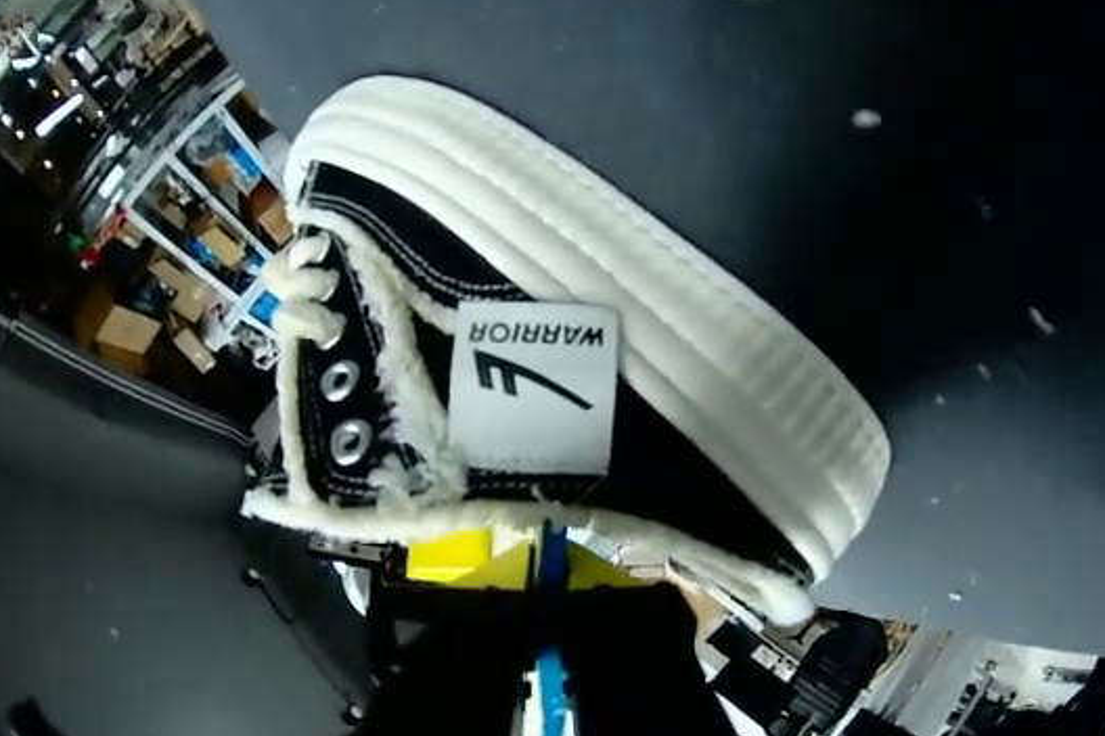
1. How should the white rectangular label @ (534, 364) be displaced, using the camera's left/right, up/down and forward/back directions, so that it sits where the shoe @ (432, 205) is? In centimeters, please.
left: 3 cm, then up: 4 cm, then forward: 1 cm
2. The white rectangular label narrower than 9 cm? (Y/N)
Y
